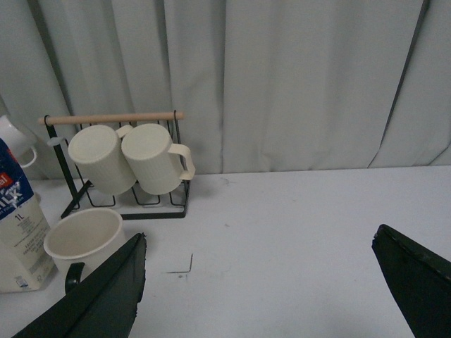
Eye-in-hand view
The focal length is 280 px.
**What lateral offset do the fingertips have to make up to be aligned with the milk @ <17, 233>?**
Left: 25.7 centimeters

**camera to the cup @ <81, 240> distance pls**
40.5 centimeters

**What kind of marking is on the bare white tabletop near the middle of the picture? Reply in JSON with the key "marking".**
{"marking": "a small dark L-shaped corner mark made of thin lines"}

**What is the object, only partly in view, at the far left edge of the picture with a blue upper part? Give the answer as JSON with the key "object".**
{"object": "milk carton"}

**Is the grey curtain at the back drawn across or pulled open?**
The curtain is drawn across, covering the background behind the table.

**Sideways adjustment for the cup @ <81, 240>?**
Left: 21.9 centimeters

